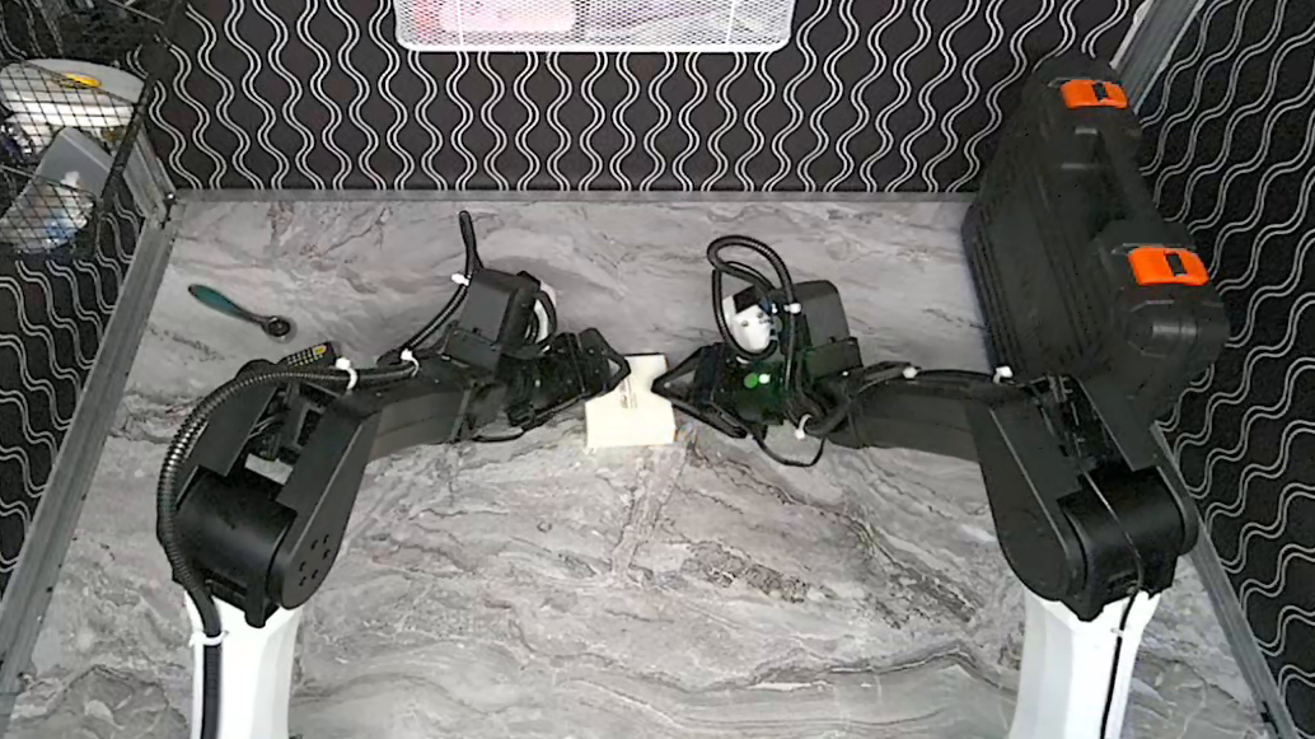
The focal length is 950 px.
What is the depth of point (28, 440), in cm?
98.5
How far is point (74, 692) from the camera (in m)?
0.849
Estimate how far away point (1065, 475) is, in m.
0.553
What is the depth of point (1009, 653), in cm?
86.7
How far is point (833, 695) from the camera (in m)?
0.846
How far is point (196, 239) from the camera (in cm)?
118.7
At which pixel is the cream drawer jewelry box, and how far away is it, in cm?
(635, 415), 99.4 cm
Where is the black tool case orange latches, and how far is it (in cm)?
(1090, 295), 83.9 cm
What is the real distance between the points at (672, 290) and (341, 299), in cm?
39.3
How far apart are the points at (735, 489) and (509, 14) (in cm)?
52.4
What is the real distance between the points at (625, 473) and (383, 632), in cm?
28.4
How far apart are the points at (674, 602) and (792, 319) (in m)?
0.293
